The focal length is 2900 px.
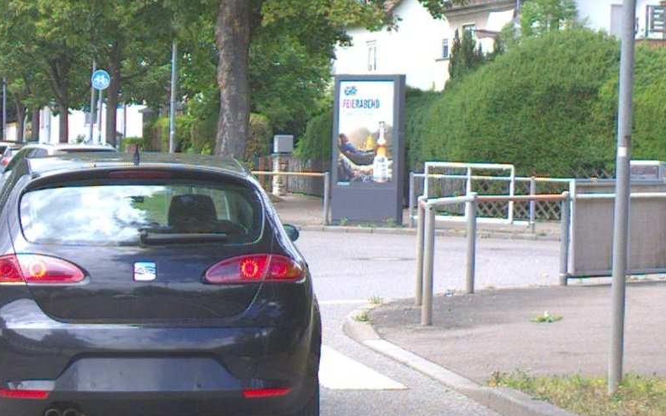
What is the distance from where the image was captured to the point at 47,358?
12860mm

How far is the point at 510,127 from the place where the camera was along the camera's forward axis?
5167 centimetres

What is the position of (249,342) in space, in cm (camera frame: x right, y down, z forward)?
(-38, 60, 1295)

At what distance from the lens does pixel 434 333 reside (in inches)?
851

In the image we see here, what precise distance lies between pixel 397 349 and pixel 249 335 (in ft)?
24.9

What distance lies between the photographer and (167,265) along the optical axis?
1297 centimetres

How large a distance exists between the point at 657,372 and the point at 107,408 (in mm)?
6313

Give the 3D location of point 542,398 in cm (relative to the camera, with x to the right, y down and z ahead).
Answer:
(115, 104, 1597)

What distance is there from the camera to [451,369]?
744 inches

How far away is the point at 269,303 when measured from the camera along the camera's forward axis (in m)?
13.0

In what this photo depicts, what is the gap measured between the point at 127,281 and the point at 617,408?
349cm

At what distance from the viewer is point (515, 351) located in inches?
790

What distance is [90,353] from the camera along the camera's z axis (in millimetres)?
12845

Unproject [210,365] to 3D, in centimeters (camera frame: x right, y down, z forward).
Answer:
(-55, 70, 1290)

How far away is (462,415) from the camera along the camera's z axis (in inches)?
631
